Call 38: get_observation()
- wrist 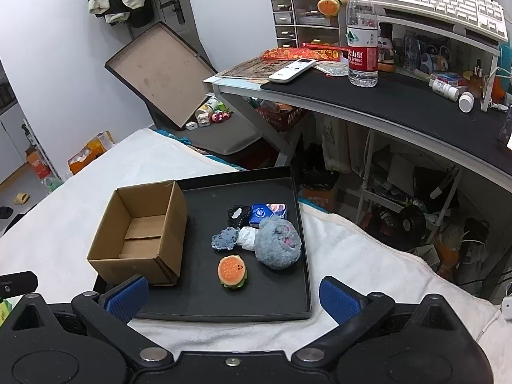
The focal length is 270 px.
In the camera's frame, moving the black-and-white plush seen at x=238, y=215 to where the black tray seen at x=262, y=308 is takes 4 cm right, 16 cm down and 12 cm back.
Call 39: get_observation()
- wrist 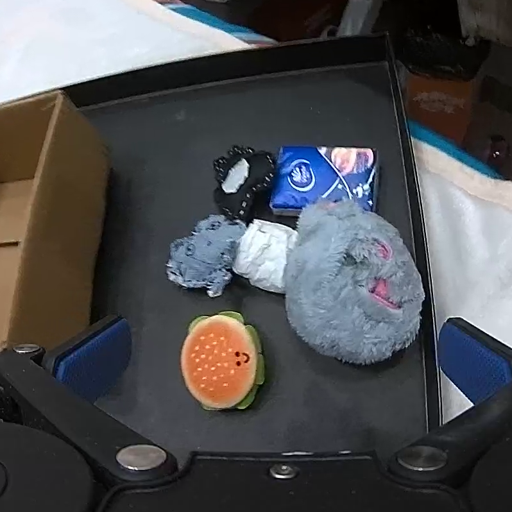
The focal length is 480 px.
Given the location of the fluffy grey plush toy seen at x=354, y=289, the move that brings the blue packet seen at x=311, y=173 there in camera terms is 2 cm right, 7 cm down and 8 cm back.
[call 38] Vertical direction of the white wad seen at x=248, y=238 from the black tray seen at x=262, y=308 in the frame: up
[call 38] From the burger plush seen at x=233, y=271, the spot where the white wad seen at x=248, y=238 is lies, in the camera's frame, 3 cm right, 5 cm up and 5 cm forward.
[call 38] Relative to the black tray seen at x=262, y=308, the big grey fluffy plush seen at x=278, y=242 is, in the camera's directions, 3 cm right, 11 cm up and 1 cm forward.
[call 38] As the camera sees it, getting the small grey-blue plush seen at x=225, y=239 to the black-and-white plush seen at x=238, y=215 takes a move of 3 cm right, 5 cm up and 3 cm forward.
